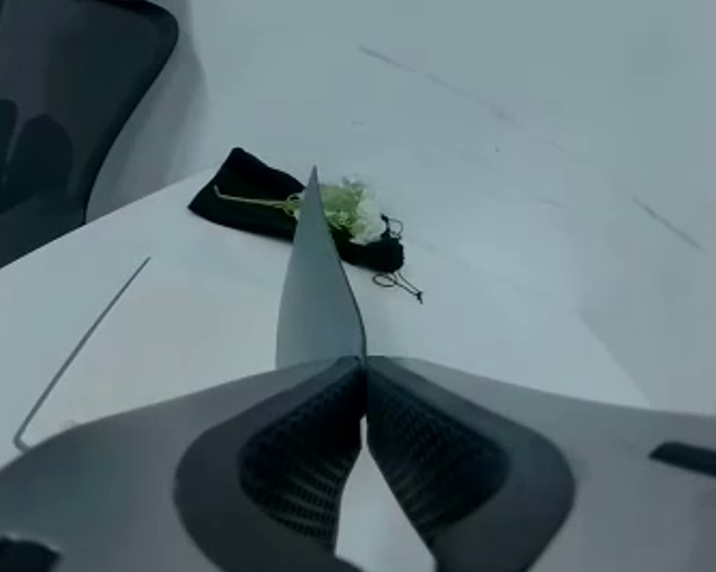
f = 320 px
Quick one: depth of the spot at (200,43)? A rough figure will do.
48 centimetres

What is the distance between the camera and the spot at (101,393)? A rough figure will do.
19 centimetres

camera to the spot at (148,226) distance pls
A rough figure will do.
34 centimetres

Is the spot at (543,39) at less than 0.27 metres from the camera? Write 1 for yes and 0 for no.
0

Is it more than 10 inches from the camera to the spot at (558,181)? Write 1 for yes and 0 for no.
1

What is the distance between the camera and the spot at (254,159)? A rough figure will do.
56 centimetres

